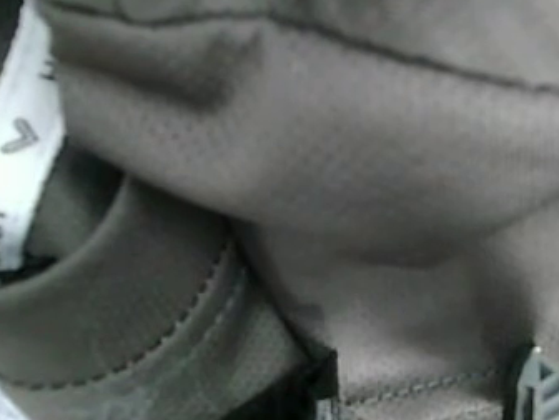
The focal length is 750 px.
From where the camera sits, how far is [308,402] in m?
0.118

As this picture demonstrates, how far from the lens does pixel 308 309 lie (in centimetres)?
13.1

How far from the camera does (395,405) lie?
0.134 metres

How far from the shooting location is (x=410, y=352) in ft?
0.431

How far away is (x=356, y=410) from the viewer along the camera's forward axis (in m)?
0.135
